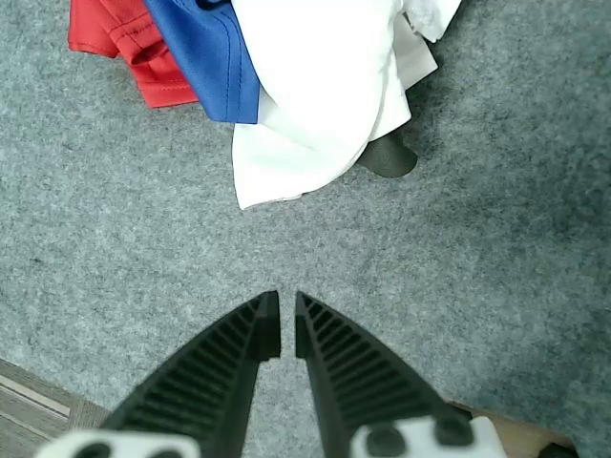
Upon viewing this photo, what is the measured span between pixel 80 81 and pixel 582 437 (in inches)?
14.12

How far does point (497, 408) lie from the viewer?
22.6 cm

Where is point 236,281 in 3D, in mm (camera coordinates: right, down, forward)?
(-41, 31, 262)

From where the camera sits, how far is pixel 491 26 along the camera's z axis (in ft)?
0.73

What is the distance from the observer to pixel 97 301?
286mm

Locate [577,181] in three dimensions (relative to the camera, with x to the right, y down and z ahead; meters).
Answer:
(0.137, -0.024, 0.217)

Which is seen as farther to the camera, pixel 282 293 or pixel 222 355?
pixel 282 293

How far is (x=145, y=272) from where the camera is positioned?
0.28 m

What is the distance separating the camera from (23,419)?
116.1 centimetres

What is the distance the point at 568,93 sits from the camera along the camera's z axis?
0.22m

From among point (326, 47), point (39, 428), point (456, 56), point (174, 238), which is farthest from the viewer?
point (39, 428)

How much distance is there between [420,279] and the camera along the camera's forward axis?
0.23 m

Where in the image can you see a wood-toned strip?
(32, 406)

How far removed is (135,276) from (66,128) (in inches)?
4.31

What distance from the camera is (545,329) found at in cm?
22.2

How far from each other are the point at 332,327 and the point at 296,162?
0.11 m

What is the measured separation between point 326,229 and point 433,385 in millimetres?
103

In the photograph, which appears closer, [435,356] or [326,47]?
[326,47]
